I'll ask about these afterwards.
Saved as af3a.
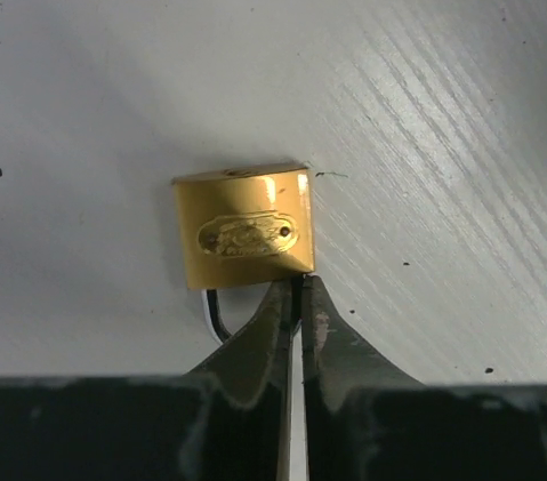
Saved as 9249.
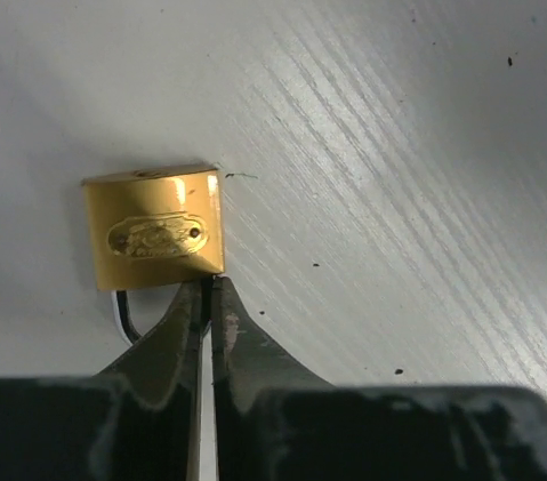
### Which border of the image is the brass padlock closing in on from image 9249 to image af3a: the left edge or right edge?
right edge

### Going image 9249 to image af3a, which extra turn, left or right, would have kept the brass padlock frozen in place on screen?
right

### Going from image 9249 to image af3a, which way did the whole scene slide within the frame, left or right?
right

